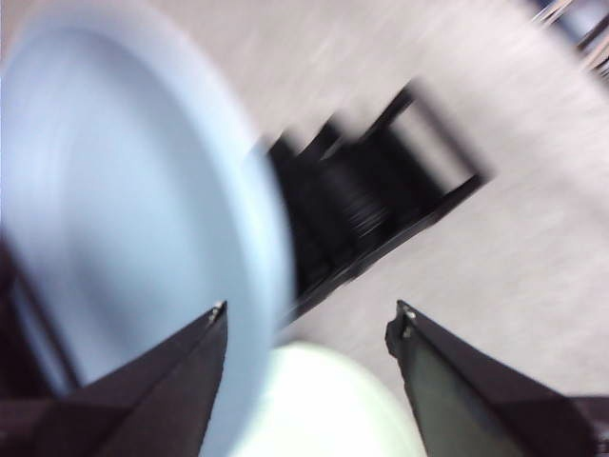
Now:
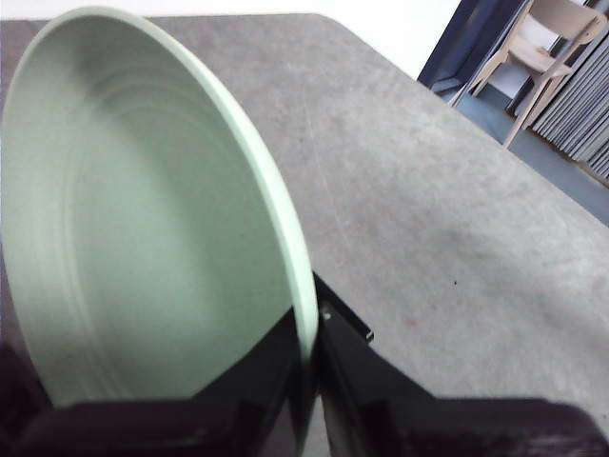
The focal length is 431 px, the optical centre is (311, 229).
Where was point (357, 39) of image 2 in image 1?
out of view
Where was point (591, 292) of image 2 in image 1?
out of view
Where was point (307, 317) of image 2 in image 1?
moved
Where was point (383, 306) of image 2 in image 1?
hidden
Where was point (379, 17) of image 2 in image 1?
out of view
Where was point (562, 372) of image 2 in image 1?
out of view
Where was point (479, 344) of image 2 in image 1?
[551, 215]
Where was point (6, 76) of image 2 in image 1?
out of view
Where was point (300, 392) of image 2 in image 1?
on the gripper
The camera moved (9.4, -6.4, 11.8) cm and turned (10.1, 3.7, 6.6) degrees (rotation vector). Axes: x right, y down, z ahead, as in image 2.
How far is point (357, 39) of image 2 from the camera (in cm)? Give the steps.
Same point in image 1: out of view, so can't triangulate
Estimated depth ~ 84.6 cm
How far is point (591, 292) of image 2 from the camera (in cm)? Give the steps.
Same point in image 1: out of view, so can't triangulate
Estimated depth ~ 54.7 cm
